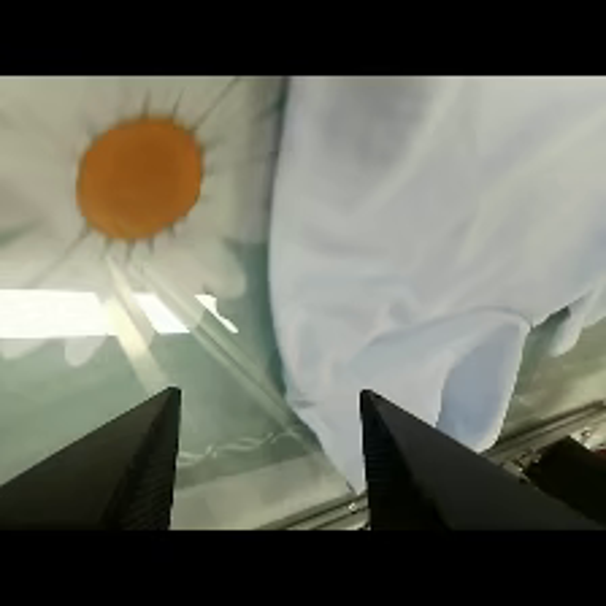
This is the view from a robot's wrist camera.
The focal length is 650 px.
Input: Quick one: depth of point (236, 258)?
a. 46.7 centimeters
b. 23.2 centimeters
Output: b
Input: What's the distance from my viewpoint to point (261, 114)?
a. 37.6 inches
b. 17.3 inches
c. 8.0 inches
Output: c
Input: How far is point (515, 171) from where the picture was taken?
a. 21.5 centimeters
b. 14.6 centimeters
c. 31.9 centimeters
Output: c
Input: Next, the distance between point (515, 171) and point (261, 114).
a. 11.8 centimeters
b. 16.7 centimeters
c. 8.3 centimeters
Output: b
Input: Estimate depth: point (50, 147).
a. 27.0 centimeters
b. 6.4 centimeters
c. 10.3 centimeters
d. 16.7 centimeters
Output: d
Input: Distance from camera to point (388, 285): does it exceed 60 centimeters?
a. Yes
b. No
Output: b
